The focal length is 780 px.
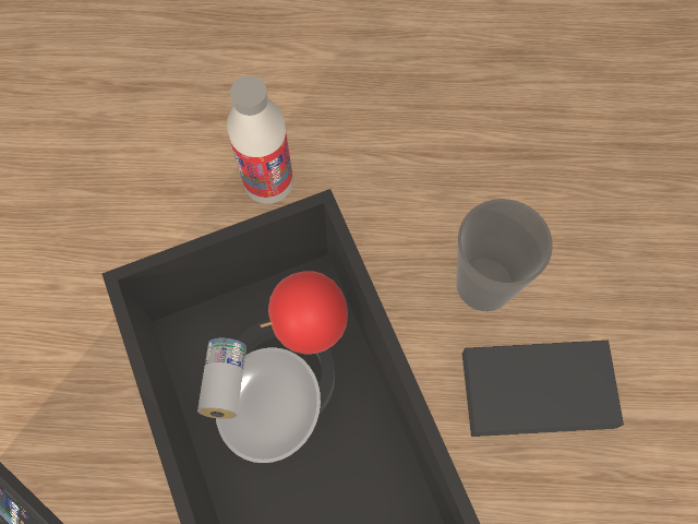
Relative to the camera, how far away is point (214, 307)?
0.741 m

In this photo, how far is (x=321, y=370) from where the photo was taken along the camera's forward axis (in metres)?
0.718

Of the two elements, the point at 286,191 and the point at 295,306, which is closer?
the point at 295,306

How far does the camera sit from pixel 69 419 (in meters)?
0.706

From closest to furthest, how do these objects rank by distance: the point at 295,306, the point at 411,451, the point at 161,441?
the point at 161,441
the point at 295,306
the point at 411,451

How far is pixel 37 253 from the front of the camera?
2.509 ft

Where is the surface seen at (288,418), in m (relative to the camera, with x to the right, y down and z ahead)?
(-0.052, 0.134, 0.664)

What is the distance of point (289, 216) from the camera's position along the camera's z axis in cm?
64.8

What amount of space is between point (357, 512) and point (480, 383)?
15.6cm

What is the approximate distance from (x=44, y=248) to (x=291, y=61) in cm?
32.4

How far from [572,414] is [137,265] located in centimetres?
39.4

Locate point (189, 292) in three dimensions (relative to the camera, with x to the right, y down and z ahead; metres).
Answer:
(-0.146, 0.027, 0.707)

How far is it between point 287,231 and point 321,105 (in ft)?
0.678

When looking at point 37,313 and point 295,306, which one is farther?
point 37,313

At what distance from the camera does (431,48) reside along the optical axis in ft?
2.785

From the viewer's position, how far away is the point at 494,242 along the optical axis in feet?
2.384

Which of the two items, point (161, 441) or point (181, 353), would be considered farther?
point (181, 353)

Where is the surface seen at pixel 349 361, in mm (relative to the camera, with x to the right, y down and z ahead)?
(1, 93, 721)

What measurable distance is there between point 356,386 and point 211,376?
0.141m

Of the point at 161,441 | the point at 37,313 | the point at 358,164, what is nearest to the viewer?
the point at 161,441

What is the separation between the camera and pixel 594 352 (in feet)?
2.307

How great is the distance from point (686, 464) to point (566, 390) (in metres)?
0.125

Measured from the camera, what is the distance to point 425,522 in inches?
26.38
